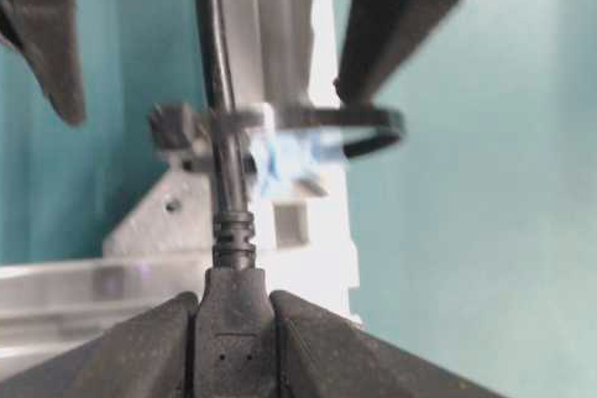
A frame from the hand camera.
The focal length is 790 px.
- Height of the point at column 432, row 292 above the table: 0.000 m
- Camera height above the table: 0.213 m
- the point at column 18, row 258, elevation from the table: 0.000 m
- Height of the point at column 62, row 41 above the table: 0.078 m
